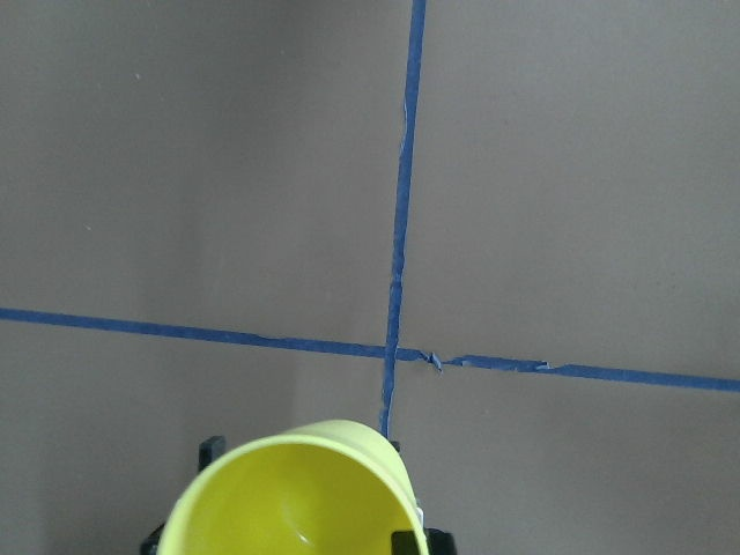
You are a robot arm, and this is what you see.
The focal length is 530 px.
The spot at (x=232, y=498) lies at roughly nineteen centimetres from the camera.
The photo places the spot at (x=248, y=59) at a depth of forty-one centimetres.
Along the camera's viewing axis, the spot at (x=251, y=482) is twenty centimetres out.
A string stretched from the spot at (x=248, y=59) to the spot at (x=570, y=310) would measure thirty-two centimetres.
Going straight from the spot at (x=232, y=498) to the spot at (x=413, y=246) covers twenty-seven centimetres.
Relative to the camera, the spot at (x=193, y=59) sits at a depth of forty-two centimetres.
